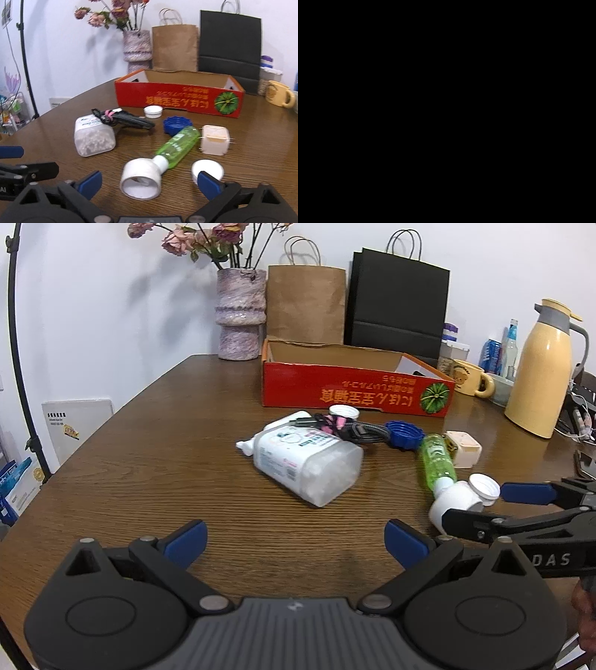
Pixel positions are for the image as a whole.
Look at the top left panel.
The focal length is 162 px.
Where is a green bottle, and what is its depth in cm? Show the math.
Pixel: (178, 144)
Opposite edges: (171, 137), (186, 154)
Span in the image = √((186 - 171)² + (154 - 137)²) = 23 px
Actual span ≈ 3.3 cm
Distance = focal length × actual span / span in the image = 162 × 3.3 / 23 = 23.2 cm
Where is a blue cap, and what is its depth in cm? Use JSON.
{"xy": [177, 124], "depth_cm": 30.2}
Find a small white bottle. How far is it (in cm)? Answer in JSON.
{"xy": [144, 170], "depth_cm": 16.1}
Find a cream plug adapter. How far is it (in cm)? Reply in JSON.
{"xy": [215, 140], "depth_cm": 22.7}
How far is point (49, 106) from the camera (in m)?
1.215
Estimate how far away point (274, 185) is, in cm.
17.2
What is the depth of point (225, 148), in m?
0.229
